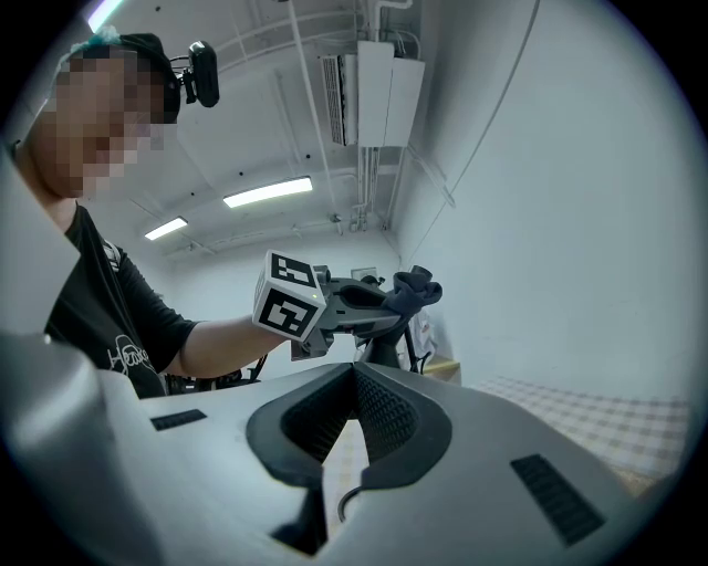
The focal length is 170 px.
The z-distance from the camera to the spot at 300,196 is 98 inches.
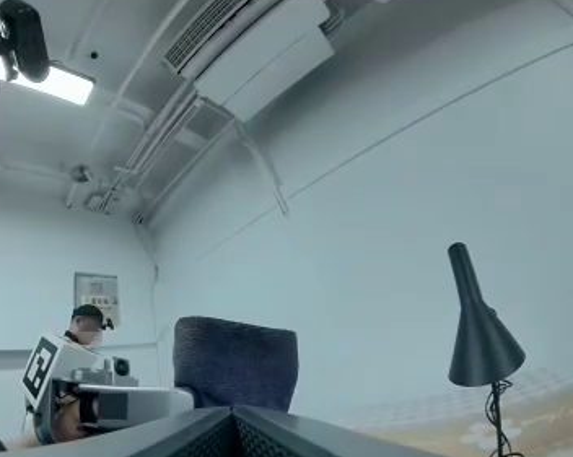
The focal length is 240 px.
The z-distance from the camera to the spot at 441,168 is 52 inches.
